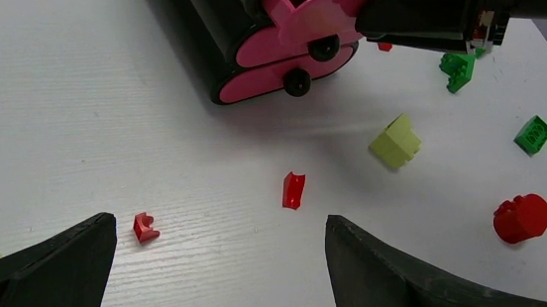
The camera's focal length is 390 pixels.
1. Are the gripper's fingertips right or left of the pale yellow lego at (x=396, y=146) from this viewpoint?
Left.
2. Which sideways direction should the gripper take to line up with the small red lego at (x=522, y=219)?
Right.
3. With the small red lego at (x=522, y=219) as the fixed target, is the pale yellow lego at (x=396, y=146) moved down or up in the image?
Down.
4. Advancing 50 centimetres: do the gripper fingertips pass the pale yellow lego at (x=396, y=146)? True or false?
True.
